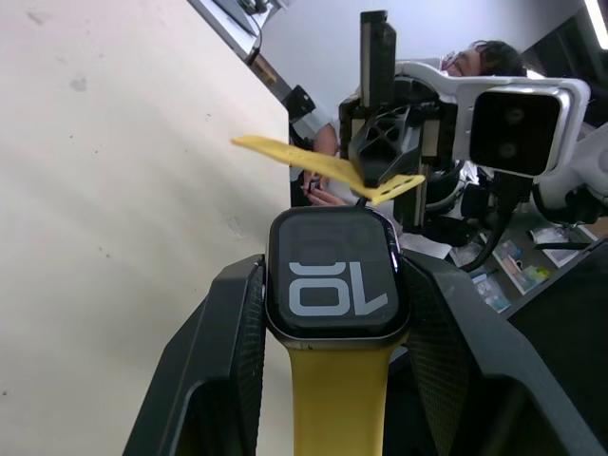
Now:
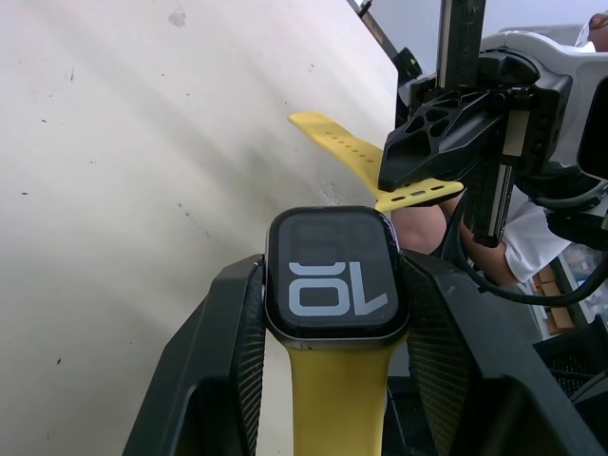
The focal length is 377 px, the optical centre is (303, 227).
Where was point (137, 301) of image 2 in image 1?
[70, 335]
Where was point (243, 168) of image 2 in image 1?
[155, 210]
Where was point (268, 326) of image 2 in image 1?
on the gripper
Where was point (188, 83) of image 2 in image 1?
[95, 138]
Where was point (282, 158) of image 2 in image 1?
[189, 197]
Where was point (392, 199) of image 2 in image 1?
moved
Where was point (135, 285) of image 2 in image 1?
[67, 321]
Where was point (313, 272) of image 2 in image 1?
moved
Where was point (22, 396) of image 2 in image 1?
out of view
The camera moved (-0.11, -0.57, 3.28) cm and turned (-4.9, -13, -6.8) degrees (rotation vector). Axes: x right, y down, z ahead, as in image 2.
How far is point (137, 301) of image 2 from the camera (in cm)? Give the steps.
In image 1: (70, 335)
Lens distortion: small
Without the rotation = (70, 335) rotated by (4.9, 13, 6.8) degrees = (170, 272)
Parallax in x = 170 - 137 = 33 px
Pixels from centre = 170 - 303 = -133 px
Depth = (focal length · move right - pixels from centre · move ahead) / parallax = (377 · (-0.11) - (-133) · 3.28) / 33 = (-41.47 - (-436.24)) / 33 = 394.77 / 33 = 12.0 cm
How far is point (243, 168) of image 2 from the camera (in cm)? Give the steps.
In image 1: (155, 210)
Lens distortion: small
Without the rotation = (155, 210) rotated by (4.9, 13, 6.8) degrees = (251, 168)
Parallax in x = 251 - 243 = 8 px, too small to triangulate
Estimated depth ≈ 18.5 cm
